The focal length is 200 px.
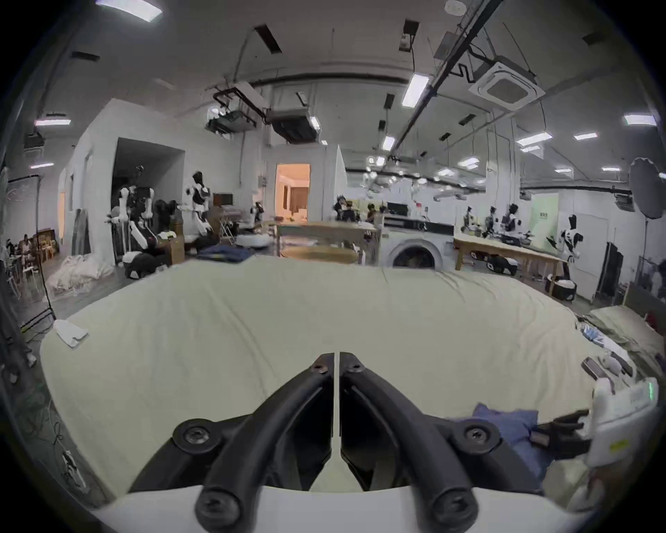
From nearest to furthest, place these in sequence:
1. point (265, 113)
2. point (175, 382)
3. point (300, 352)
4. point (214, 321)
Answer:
point (175, 382), point (300, 352), point (214, 321), point (265, 113)

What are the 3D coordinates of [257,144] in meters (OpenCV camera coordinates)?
(-2.353, -3.806, 5.072)

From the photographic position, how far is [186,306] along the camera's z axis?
0.441 metres

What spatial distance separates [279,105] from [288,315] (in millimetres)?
7248

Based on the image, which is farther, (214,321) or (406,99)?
(406,99)

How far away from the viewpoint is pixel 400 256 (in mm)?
1439

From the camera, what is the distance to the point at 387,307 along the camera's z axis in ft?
1.849

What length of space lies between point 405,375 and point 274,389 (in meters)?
0.225

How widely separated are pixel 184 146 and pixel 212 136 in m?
1.173

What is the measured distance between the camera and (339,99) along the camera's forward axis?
5.405m

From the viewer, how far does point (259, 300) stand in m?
0.545

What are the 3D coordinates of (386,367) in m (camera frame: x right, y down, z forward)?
(0.099, 0.185, 0.327)

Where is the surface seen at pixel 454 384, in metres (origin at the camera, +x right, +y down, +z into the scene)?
(0.218, 0.211, 0.271)

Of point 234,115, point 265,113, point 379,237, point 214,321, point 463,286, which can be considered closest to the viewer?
point 214,321

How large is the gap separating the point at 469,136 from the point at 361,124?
452.9cm

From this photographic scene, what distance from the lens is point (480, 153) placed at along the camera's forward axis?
17.641 feet

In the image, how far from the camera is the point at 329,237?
5.138 ft

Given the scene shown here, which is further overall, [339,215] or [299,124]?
[299,124]

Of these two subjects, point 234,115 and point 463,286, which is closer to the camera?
point 463,286

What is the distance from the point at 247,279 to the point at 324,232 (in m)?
0.933

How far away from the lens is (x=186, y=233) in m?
3.831

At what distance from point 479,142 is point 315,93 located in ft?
20.348

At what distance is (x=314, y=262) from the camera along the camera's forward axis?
3.379 feet
